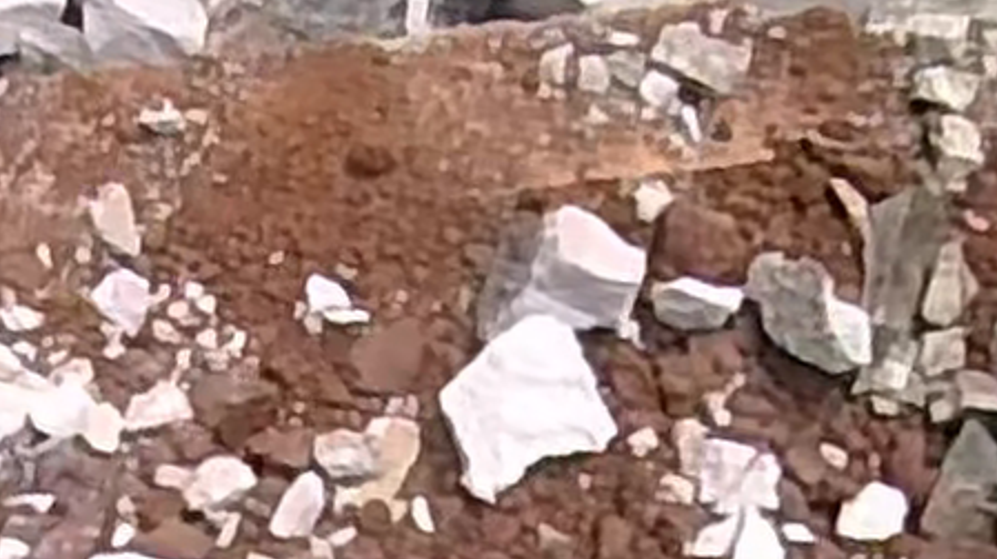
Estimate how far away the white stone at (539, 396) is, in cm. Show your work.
Edges: (451, 438), (595, 372)
True span ≈ 7.9 cm
Apparent span = √((595 − 451)² + (438 − 372)²) = 158 px
Focal length ≈ 1670 px
Distance = focal length × true span / apparent span = 1670 × 7.9 / 158 = 83.5 cm
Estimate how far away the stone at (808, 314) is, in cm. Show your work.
Edges: (755, 257), (863, 369)
True span ≈ 7.8 cm
Apparent span = √((863 − 755)² + (369 − 257)²) = 156 px
Distance = focal length × true span / apparent span = 1670 × 7.8 / 156 = 83.5 cm
